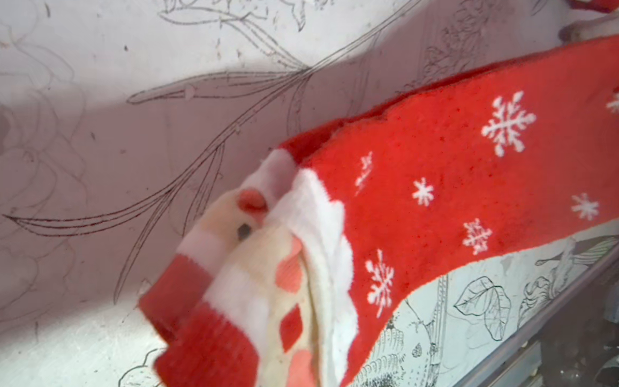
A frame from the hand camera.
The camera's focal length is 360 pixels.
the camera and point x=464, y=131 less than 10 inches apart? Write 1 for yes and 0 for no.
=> 1
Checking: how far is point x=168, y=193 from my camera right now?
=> approx. 5.3 inches
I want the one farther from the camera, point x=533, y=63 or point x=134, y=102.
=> point x=533, y=63
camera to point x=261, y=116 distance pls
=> approx. 6.2 inches
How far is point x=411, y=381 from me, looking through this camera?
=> approx. 9.5 inches
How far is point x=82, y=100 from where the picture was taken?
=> approx. 4.4 inches
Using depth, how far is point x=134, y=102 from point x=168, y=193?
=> approx. 1.4 inches
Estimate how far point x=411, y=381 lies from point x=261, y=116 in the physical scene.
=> approx. 7.2 inches
